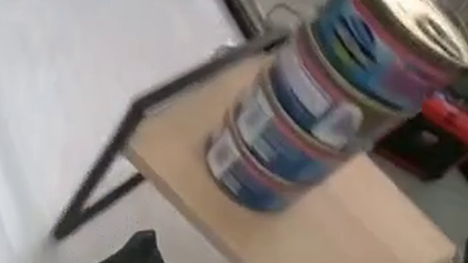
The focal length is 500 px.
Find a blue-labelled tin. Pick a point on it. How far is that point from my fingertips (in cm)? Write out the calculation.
Where the fingertips would meet: at (325, 255), depth ≈ 10.9 cm
Blue-labelled tin: at (290, 151), depth ≈ 30.0 cm
Forward = object depth − fingertip depth = 30.0 − 10.9 = 19.1 cm
Right of the fingertips ≈ -0.2 cm
Down from the fingertips ≈ -3.0 cm
Distance = √(forward² + right² + down²) = √(19.1² + (-0.2)² + (-3.0)²) = 19.3 cm
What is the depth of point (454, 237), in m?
2.24
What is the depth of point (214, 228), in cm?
32.7
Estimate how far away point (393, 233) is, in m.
0.43
